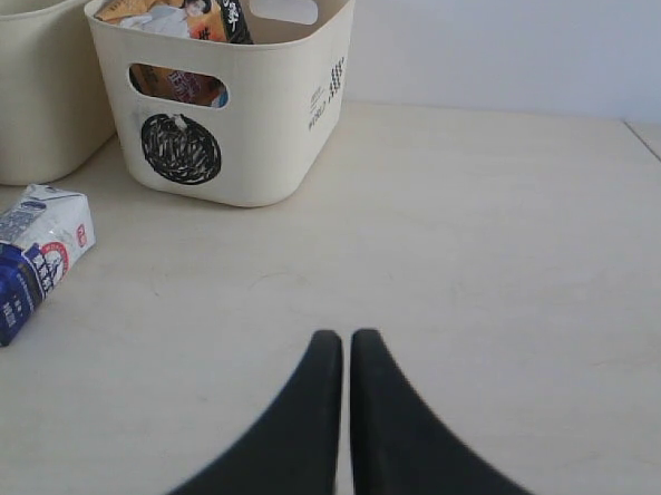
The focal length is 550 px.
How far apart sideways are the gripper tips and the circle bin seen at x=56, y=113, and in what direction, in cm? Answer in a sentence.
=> The left-right offset of the circle bin seen at x=56, y=113 with respect to the end effector is 23.5 centimetres to the left.
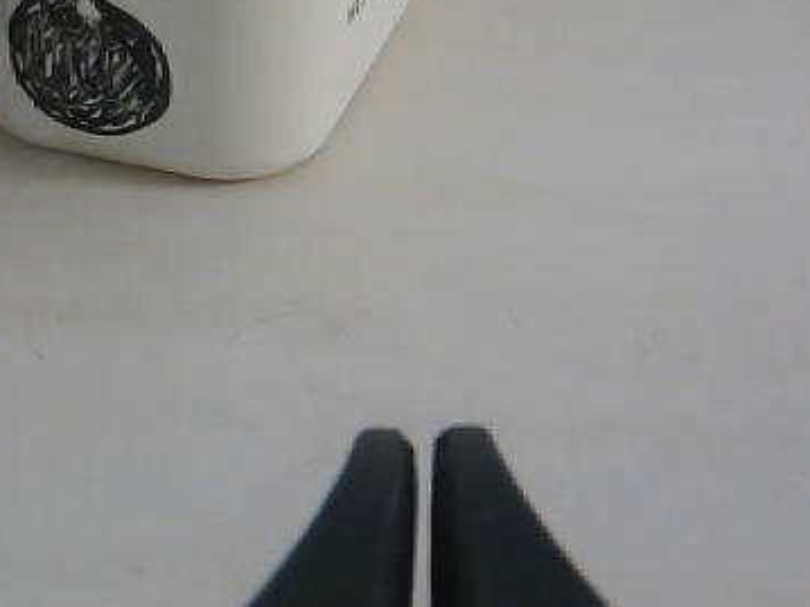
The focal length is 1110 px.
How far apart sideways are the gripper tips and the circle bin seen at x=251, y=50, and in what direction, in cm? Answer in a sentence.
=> The left-right offset of the circle bin seen at x=251, y=50 with respect to the end effector is 6.8 centimetres to the left.
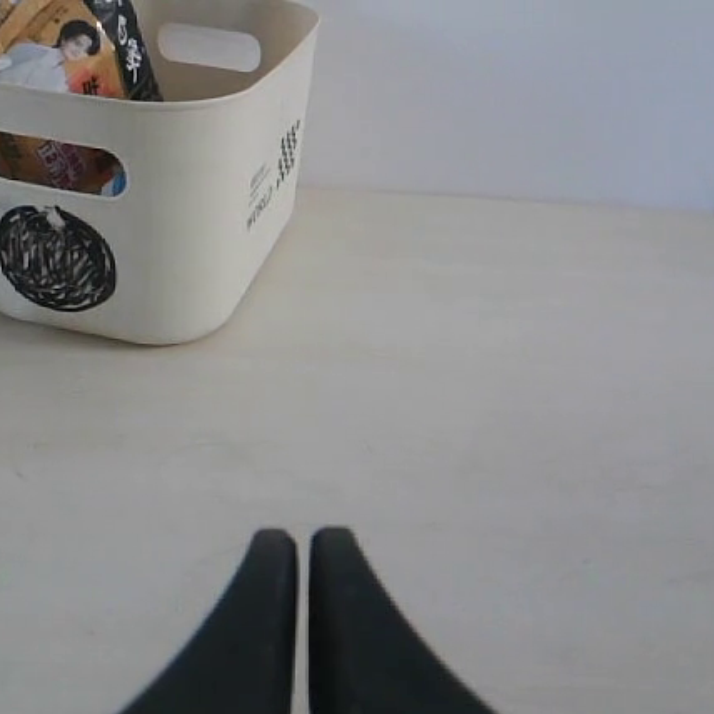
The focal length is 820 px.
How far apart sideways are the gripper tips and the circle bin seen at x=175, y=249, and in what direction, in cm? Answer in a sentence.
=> The left-right offset of the circle bin seen at x=175, y=249 with respect to the end effector is 6.8 centimetres to the left.
